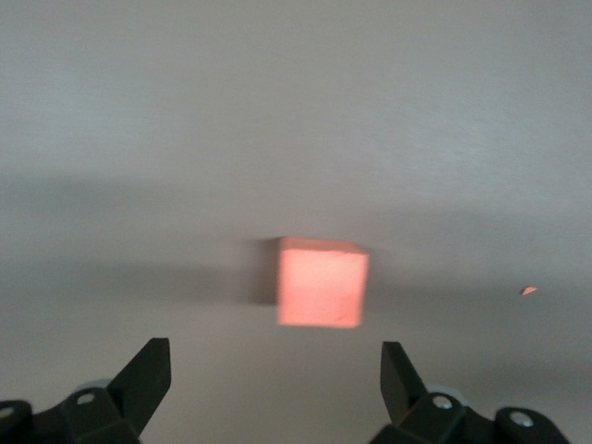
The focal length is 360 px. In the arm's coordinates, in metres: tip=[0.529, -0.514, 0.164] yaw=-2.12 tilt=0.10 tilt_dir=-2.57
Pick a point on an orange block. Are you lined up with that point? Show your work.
Orange block: at (323, 284)
Going straight down, the gripper lands at: (271, 272)
Gap right in the picture ≈ 0.037 m
Gap up in the picture ≈ 0.006 m (measured in the arm's xy plane; from this camera angle, the point appears below the landing spot)
Picture right, in the arm's axes = (cos(yaw), sin(yaw)) = (cos(-2.12), sin(-2.12)) = (-0.522, -0.853)
Picture up, in the arm's axes = (-sin(yaw), cos(yaw)) = (0.853, -0.522)
Move = gap right * picture right + gap up * picture up = 0.037 * (-0.522, -0.853) + 0.006 * (0.853, -0.522) = (-0.014, -0.035) m
Goal = tip + move = (0.529, -0.514) + (-0.014, -0.035) = (0.515, -0.549) m
Length of the move = sqrt((-0.014)^2 + (-0.035)^2) = 0.038 m
Lined up (within 0.02 m)? 0.038 >= 0.02, so no
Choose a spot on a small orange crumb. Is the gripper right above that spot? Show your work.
Small orange crumb: at (527, 291)
Going straight down, the gripper lands at: (271, 272)
Gap right in the picture ≈ 0.245 m
Gap up in the picture ≈ -0.028 m
Picture right, in the arm's axes = (cos(yaw), sin(yaw)) = (cos(-2.12), sin(-2.12)) = (-0.522, -0.853)
Picture up, in the arm's axes = (-sin(yaw), cos(yaw)) = (0.853, -0.522)
Move = gap right * picture right + gap up * picture up = 0.245 * (-0.522, -0.853) + (-0.028) * (0.853, -0.522) = (-0.152, -0.194) m
Goal = tip + move = (0.529, -0.514) + (-0.152, -0.194) = (0.377, -0.708) m
Length of the move = sqrt((-0.152)^2 + (-0.194)^2) = 0.246 m
Lined up (within 0.02 m)? 0.246 >= 0.02, so no
